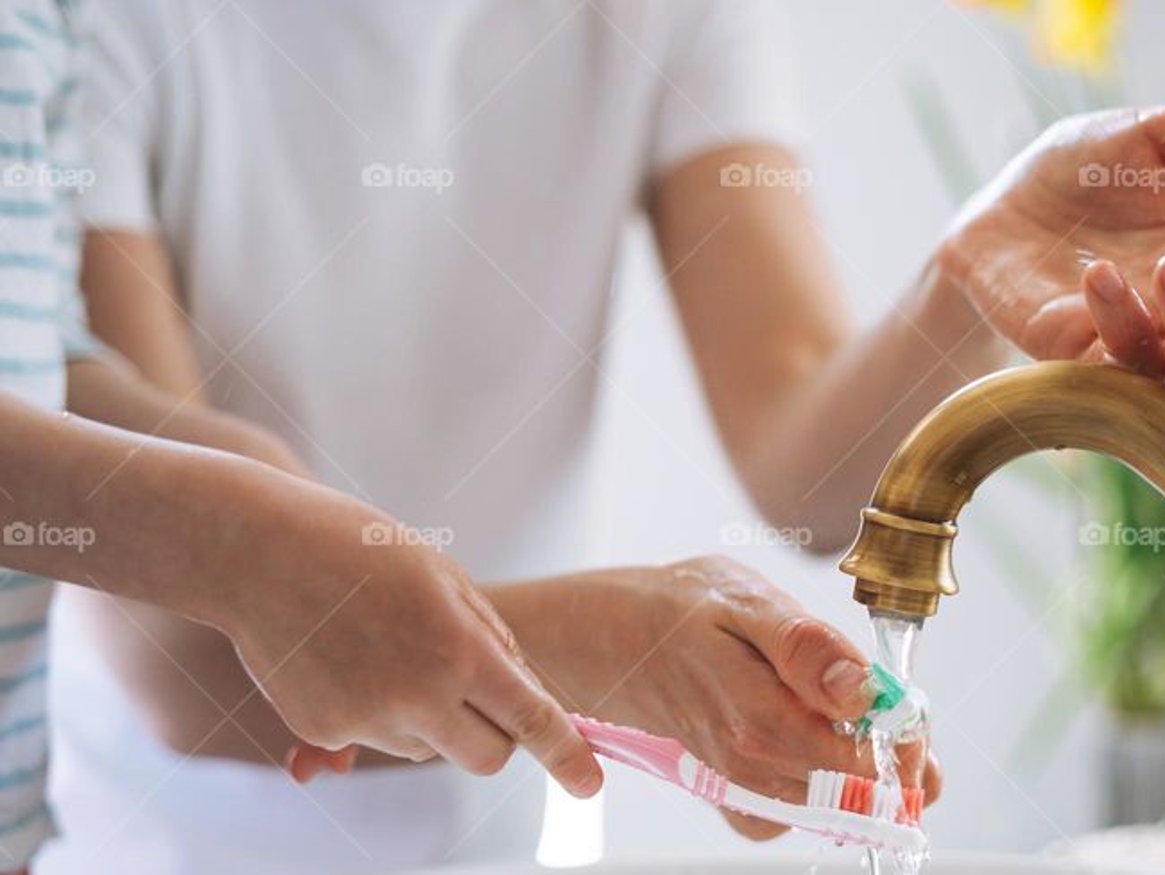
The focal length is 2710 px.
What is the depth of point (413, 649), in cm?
87.0
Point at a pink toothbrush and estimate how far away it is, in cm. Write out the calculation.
Position in the image: (823, 805)
Edge pixels: (576, 727), (927, 838)
Apparent span = √((927 - 576)² + (838 - 727)²) = 368 px
Real span ≈ 12.6 cm
Depth = focal length × real span / apparent span = 2710 × 12.6 / 368 = 92.8 cm
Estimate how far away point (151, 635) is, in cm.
124.0
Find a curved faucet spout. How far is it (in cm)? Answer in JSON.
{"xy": [1162, 459], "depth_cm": 82.4}
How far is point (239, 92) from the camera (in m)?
1.305
